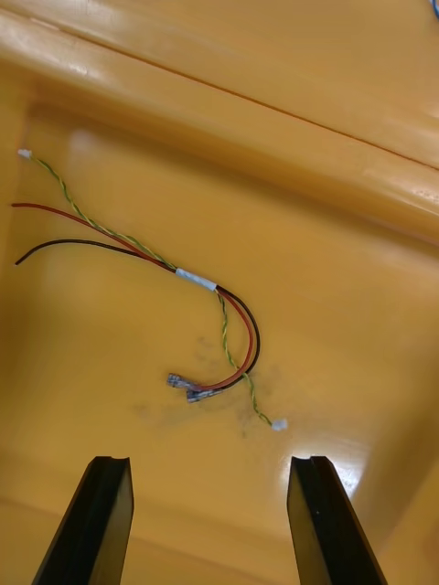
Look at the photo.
Estimate how far from the lens the spot at pixel (110, 349) is. Answer: Looks like 8.7 inches.
Estimate how far from the lens the spot at pixel (318, 368) is. Answer: About 8.6 inches.
Out of the spot at pixel (238, 260) and the spot at pixel (285, 95), which one is the farther away? Answer: The spot at pixel (238, 260), it's more distant.
For this image, determine the depth of the spot at pixel (309, 362). Answer: Maybe 8.6 inches.
The spot at pixel (155, 201) is how far from the camera? Answer: I'd estimate 7.7 inches.
